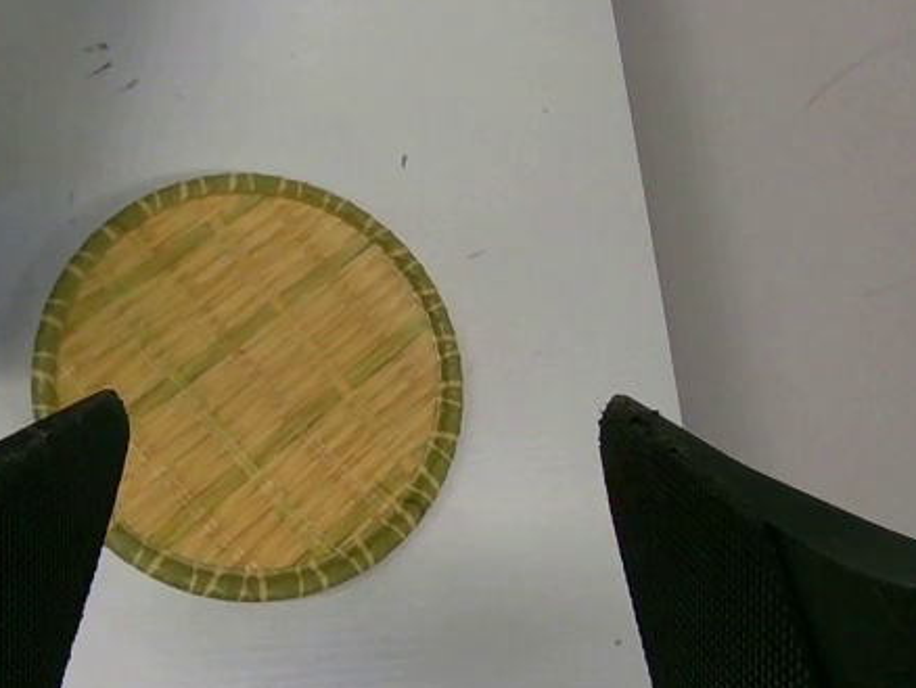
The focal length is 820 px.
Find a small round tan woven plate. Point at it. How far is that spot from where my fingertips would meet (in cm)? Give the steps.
Where the fingertips would meet: at (360, 413), depth ≈ 14.9 cm
Small round tan woven plate: at (270, 333), depth ≈ 35.2 cm
Forward = object depth - fingertip depth = 35.2 - 14.9 = 20.3 cm
Right of the fingertips ≈ -4.6 cm
Down from the fingertips ≈ -0.8 cm
Total distance = √(forward² + right² + down²) = √(20.3² + (-4.6)² + (-0.8)²) = 20.8 cm
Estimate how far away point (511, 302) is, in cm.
41.1
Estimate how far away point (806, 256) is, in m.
0.437
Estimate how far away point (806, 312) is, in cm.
42.8
